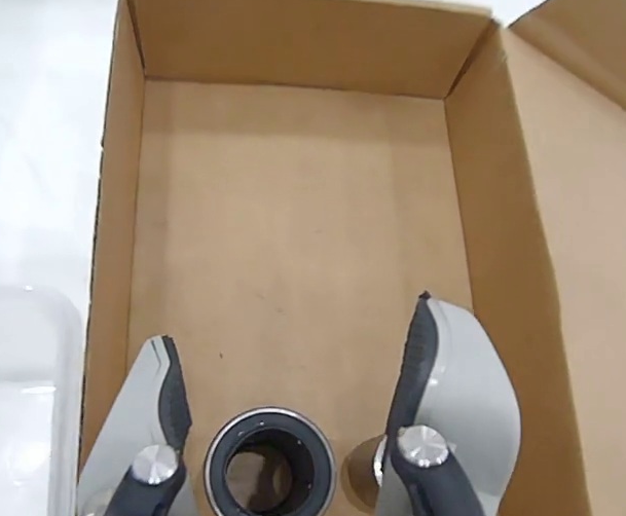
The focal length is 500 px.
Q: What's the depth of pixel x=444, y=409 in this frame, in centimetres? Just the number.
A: 9.4
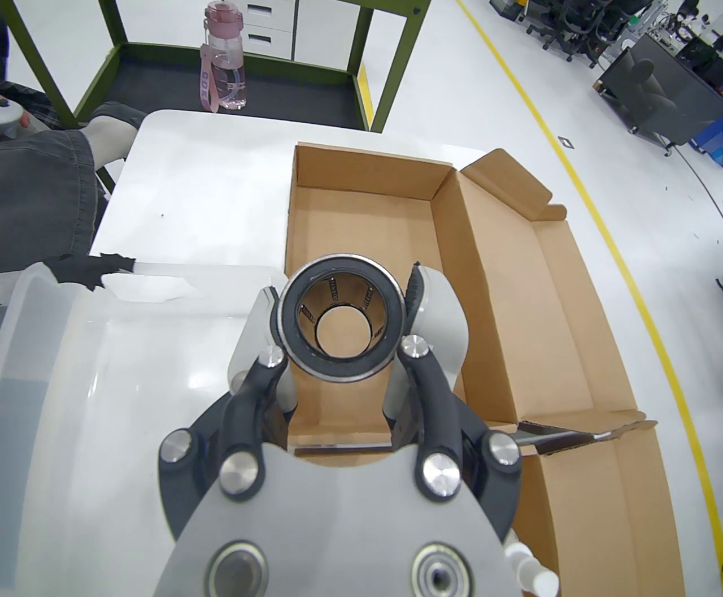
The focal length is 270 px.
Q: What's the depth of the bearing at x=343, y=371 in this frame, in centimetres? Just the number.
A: 10.5
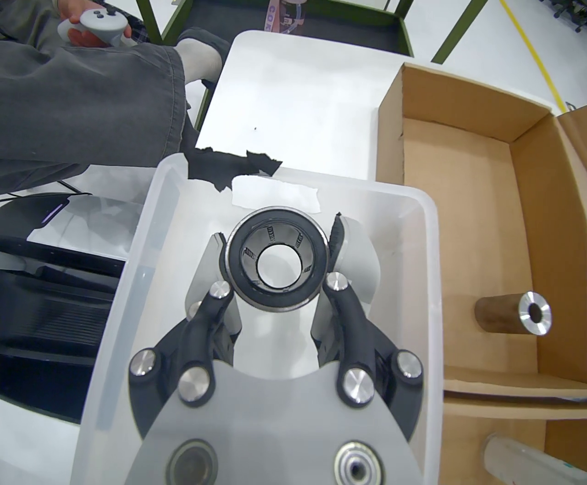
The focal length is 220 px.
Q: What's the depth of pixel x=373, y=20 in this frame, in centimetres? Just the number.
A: 64.5
